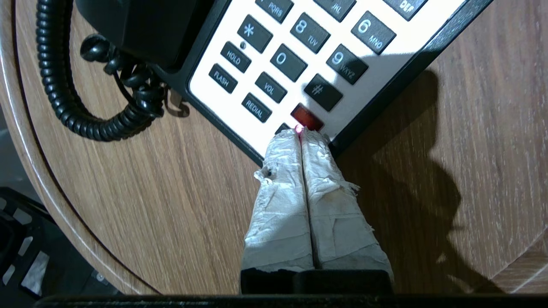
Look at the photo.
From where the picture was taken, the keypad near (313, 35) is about 113 millimeters away.
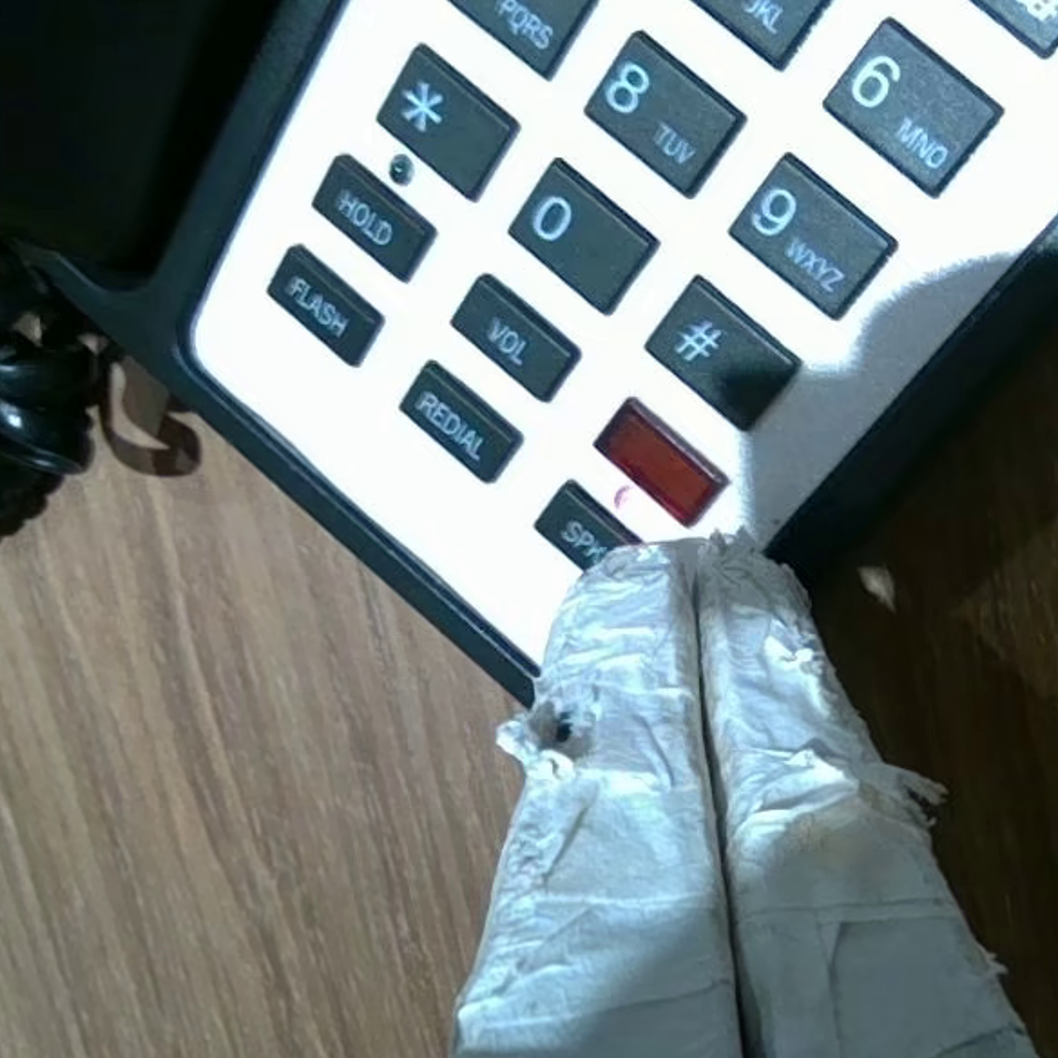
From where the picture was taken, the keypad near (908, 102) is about 111 millimeters away.
